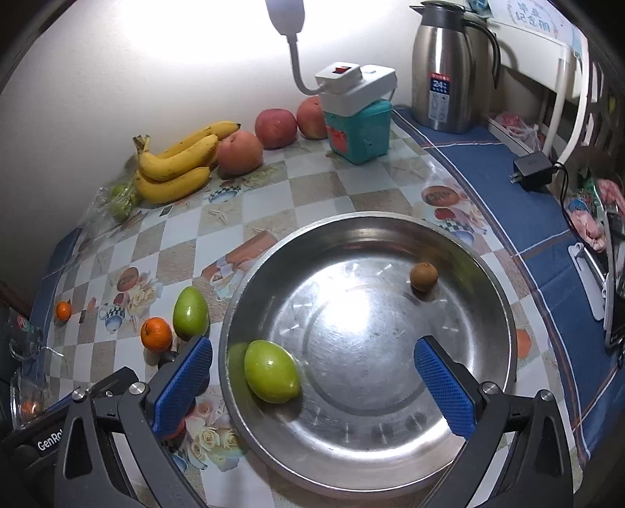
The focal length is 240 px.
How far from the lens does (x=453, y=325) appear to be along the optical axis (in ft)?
0.58

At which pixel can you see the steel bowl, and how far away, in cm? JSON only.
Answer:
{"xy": [504, 312], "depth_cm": 14.3}

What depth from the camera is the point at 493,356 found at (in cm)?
13.9

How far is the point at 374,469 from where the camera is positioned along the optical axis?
0.12 m

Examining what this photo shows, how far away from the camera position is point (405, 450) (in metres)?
0.13

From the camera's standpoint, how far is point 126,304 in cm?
25.3

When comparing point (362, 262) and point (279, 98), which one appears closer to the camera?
point (362, 262)

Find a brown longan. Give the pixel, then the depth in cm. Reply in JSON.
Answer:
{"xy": [423, 276], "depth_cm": 18.6}

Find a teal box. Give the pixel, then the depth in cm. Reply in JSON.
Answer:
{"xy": [361, 130], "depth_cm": 26.5}

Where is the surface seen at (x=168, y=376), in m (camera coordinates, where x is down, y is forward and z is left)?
(0.041, 0.074, 0.055)

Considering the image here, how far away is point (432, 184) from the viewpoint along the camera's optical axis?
0.27 metres

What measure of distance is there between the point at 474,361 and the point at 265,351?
0.17 m

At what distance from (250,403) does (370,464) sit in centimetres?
10.2

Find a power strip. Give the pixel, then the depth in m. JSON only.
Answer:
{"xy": [353, 84], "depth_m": 0.210}

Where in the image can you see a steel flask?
(443,66)

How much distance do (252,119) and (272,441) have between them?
496 mm

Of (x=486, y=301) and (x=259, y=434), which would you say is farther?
(x=486, y=301)

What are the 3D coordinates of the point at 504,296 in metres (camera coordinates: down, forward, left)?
(0.023, 0.148, -0.158)

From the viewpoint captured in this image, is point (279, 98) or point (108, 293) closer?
point (108, 293)

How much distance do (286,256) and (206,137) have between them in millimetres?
272

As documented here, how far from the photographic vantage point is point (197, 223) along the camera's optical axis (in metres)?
0.30

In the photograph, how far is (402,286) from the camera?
208mm

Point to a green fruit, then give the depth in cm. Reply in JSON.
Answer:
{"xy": [272, 371], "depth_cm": 15.5}
